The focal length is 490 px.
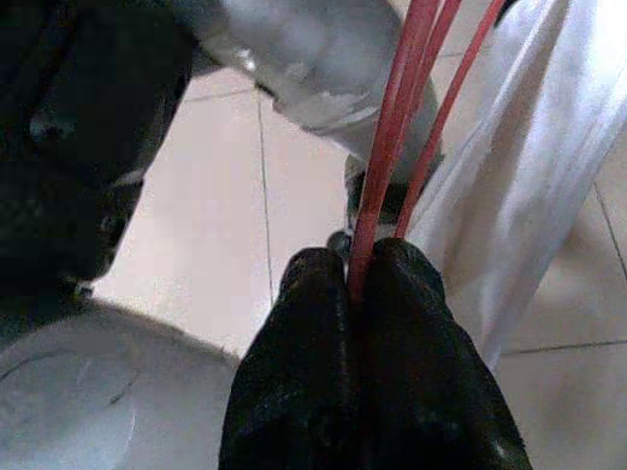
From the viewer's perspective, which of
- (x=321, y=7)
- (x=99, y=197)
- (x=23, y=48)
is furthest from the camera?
(x=321, y=7)

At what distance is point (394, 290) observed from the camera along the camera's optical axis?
76mm

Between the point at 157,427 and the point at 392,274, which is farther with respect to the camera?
the point at 157,427

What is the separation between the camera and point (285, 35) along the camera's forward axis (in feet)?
0.851

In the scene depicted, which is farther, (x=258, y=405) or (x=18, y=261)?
(x=18, y=261)

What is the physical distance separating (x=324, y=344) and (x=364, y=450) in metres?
0.014

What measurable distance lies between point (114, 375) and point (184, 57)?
0.151 m

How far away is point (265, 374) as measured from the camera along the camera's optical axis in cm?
6.6

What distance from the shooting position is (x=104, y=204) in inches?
8.29

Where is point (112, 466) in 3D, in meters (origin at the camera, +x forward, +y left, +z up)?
(0.172, 0.071, -0.082)

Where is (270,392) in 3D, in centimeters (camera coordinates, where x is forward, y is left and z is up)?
(6.3, 0.6, -2.0)

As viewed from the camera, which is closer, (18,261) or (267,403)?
(267,403)

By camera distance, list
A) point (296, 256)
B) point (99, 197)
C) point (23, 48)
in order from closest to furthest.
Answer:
point (296, 256)
point (23, 48)
point (99, 197)

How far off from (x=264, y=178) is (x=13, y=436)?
805 millimetres

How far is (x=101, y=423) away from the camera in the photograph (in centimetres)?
17.5

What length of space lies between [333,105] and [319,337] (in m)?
0.268

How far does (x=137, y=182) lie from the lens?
231mm

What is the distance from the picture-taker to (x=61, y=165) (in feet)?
0.613

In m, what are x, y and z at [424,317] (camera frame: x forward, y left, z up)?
(0.070, -0.016, -0.012)

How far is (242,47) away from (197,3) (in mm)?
33

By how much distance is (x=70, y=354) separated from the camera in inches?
6.97

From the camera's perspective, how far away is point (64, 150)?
0.606ft

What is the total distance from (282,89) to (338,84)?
0.117 feet
